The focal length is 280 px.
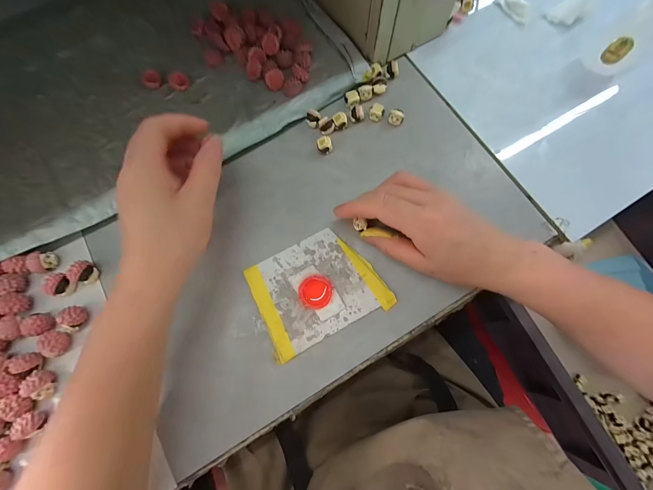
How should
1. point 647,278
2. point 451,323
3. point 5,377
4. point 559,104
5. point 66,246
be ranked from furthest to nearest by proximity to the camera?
point 647,278 > point 451,323 > point 559,104 > point 66,246 > point 5,377

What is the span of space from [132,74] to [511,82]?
42.9cm

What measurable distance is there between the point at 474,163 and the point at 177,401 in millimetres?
358

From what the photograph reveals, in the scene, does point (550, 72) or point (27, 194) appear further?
point (550, 72)

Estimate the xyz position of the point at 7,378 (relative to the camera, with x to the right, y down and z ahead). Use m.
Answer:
(-0.263, 0.109, 0.228)

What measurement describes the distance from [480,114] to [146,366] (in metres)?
0.402

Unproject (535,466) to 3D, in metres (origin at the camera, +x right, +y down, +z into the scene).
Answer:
(0.137, 0.145, 0.182)

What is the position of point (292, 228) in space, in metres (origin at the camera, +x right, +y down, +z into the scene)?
(-0.033, -0.017, 0.274)

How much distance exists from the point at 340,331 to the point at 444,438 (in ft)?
0.389

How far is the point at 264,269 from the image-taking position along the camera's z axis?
0.857ft

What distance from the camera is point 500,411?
0.787ft

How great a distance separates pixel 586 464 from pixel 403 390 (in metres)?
0.380

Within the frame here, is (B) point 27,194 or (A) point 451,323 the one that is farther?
(A) point 451,323

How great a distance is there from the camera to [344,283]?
257mm

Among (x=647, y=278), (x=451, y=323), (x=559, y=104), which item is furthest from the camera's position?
(x=647, y=278)

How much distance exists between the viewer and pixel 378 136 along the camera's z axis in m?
0.301

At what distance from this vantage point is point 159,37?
1.073 feet

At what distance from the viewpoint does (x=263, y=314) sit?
25.0 centimetres

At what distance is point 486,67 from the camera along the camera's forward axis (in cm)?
32.2

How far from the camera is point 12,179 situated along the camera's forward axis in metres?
0.282

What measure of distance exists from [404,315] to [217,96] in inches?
11.73

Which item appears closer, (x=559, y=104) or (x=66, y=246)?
(x=66, y=246)

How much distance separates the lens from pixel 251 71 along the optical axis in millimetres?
299
